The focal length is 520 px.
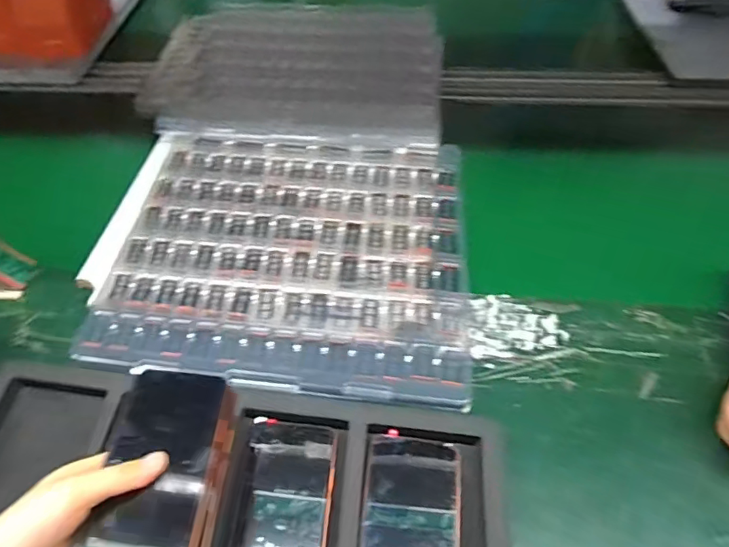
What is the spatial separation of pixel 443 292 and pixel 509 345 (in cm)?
8.8

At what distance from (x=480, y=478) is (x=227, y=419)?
22.2 centimetres

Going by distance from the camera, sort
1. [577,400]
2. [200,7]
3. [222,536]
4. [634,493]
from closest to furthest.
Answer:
[222,536]
[634,493]
[577,400]
[200,7]

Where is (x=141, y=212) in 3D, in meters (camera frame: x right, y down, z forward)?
(-0.278, -0.075, 0.623)

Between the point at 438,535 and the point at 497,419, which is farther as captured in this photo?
the point at 497,419

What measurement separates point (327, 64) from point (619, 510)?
0.712m

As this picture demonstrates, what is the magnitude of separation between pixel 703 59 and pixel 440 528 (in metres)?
1.092

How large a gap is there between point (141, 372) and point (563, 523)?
0.371 metres

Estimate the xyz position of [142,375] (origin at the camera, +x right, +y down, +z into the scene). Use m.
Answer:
(-0.181, 0.083, 0.397)

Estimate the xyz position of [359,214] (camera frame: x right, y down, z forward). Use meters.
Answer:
(-0.010, -0.069, 0.648)

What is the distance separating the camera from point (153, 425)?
36.8cm

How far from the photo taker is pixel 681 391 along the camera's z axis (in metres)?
0.541

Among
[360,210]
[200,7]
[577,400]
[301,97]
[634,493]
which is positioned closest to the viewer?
[634,493]

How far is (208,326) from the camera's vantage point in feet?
1.716

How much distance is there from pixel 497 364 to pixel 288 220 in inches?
11.53

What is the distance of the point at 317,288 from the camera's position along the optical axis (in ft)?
1.863

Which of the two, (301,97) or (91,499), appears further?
(301,97)

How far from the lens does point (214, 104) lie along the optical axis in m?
0.780

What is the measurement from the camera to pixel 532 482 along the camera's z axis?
456 millimetres

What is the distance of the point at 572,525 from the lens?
1.440ft

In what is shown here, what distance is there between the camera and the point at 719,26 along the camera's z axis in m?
1.090

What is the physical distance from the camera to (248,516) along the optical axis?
41.3 cm
